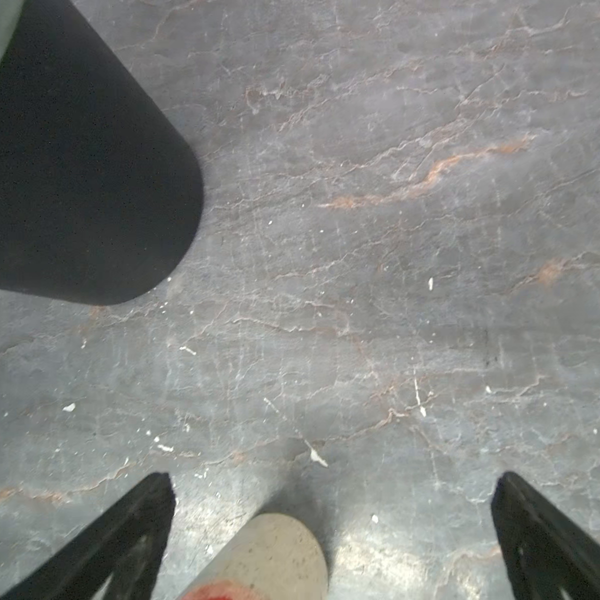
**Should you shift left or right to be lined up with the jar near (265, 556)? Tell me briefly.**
Left, I think.

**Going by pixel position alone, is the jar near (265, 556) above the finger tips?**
No.

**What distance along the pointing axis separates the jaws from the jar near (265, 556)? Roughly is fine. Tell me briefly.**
I'd say 5 centimeters.

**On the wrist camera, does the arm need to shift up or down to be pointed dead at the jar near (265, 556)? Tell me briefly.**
Direction: down.

